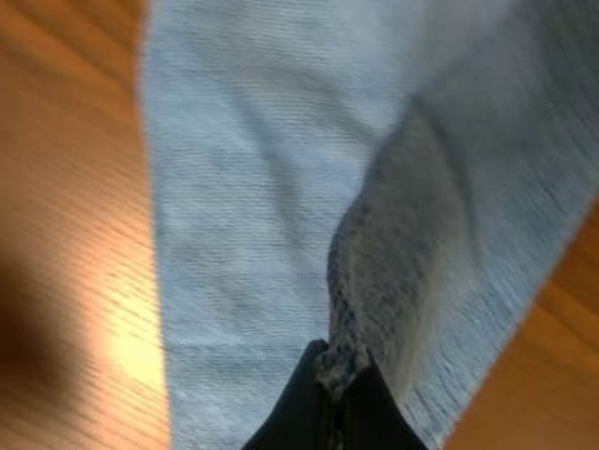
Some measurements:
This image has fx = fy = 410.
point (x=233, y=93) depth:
18.3 centimeters
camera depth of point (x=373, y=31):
17.6 centimeters
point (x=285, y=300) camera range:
19.7 centimeters
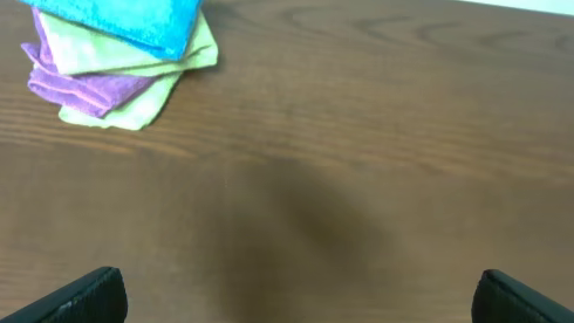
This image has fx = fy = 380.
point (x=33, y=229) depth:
33.1 centimeters
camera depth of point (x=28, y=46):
37.4 centimeters
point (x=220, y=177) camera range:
38.3 centimeters
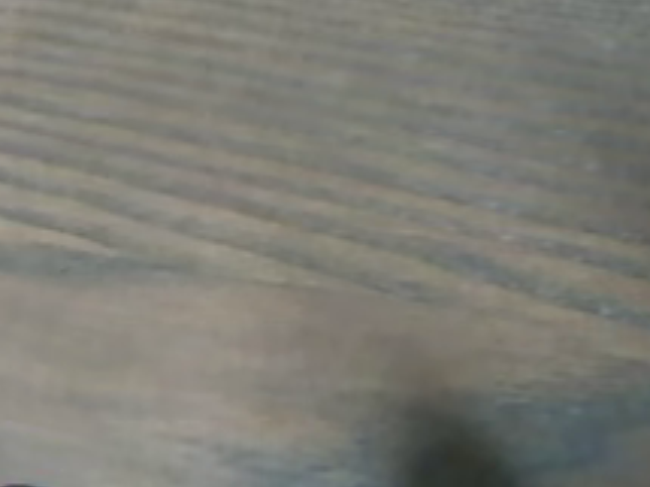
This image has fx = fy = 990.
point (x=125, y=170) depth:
22.8 centimeters
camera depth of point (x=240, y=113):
22.7 centimeters
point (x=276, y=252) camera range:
21.0 centimeters
